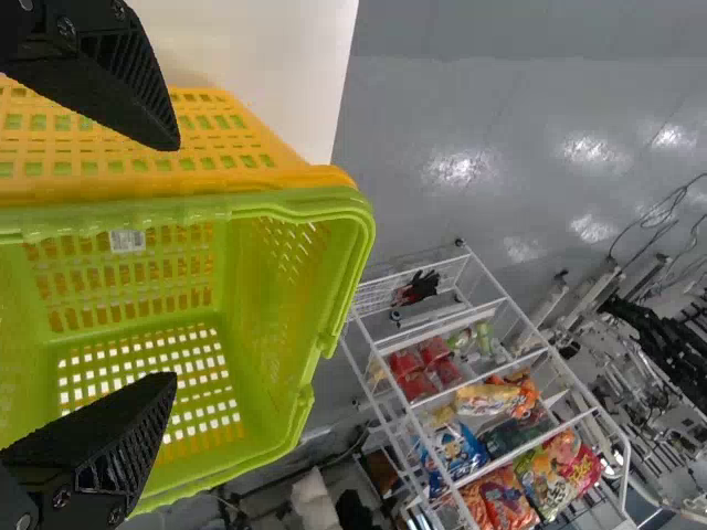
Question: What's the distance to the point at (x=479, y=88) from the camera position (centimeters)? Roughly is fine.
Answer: 150

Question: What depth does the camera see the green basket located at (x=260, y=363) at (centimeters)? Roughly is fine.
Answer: 47

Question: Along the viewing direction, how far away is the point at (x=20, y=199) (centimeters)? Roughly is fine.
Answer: 17

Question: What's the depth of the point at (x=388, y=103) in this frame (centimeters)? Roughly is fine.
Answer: 137

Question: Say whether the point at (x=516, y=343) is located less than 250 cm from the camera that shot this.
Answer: No

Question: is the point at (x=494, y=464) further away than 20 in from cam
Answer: Yes

